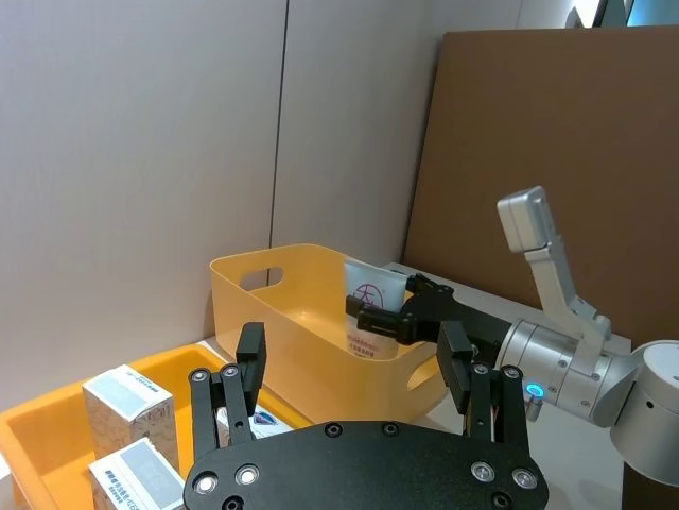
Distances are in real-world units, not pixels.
Q: Could you work out the distance between the spot at x=144, y=156 and the spot at x=354, y=16?
A: 0.40 metres
Q: Could you work out the distance between the spot at x=124, y=316 and the spot at x=471, y=226?
A: 0.68 metres
Q: Could you work out the distance between the spot at x=104, y=113 and the spot at x=140, y=370?
A: 0.25 metres
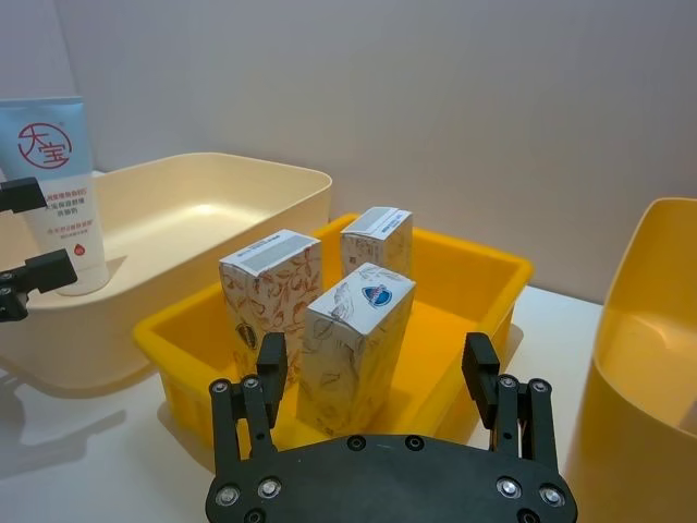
Q: Could you work out the distance between the spot at x=505, y=112 and the spot at x=150, y=20?
A: 0.49 metres
Q: Could you work out the distance between the spot at x=123, y=187 and the spot at x=509, y=21?
A: 0.45 metres
Q: Could you work out the distance between the spot at x=671, y=267 and the spot at x=96, y=257?
A: 0.52 metres
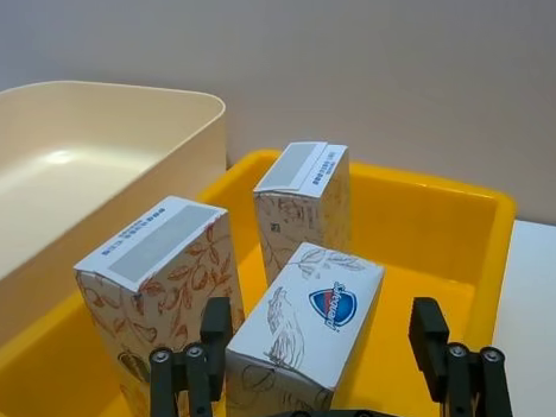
Q: Could you work out the distance between the spot at x=191, y=251 and the spot at x=469, y=36?
A: 0.26 metres
Q: Could you work out the distance between the spot at x=513, y=403 and the spot at x=522, y=277?
A: 0.11 metres
Q: Could you work out the distance between the spot at x=492, y=267 and the spot at x=218, y=202?
A: 0.16 metres
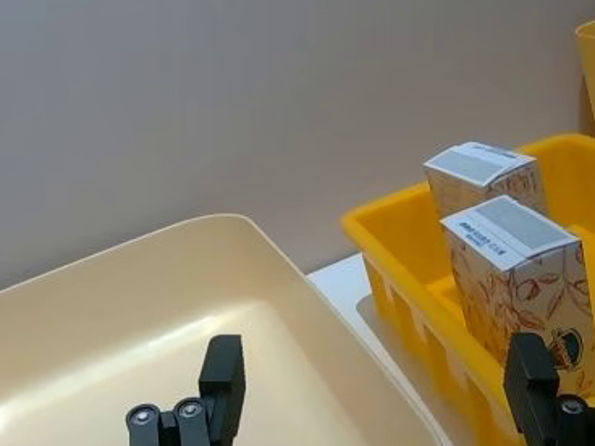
Q: Could you work out the distance between the spot at x=477, y=96 and the spot at x=286, y=403?
A: 0.30 metres
Q: Could you work out the distance between the spot at x=270, y=180 and the spot at x=206, y=131?
A: 0.06 metres
Q: Could you work out the distance between the spot at x=490, y=46 and the spot at x=424, y=291?
A: 0.28 metres
